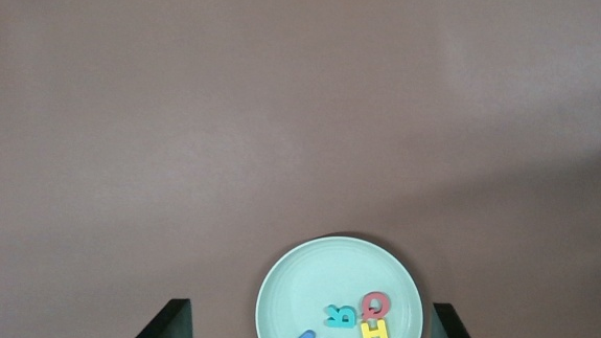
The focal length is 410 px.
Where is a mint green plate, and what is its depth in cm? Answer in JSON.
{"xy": [328, 270], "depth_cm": 49.8}
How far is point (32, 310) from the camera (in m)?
0.519
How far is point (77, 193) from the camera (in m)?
0.509
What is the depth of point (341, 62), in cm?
49.1
